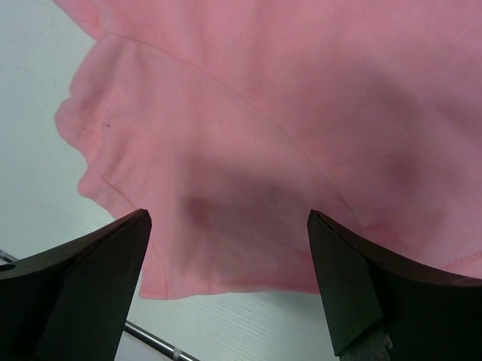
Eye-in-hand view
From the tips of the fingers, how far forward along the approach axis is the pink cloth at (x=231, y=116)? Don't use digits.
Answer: Four centimetres.
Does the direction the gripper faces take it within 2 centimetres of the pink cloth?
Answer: Nope.
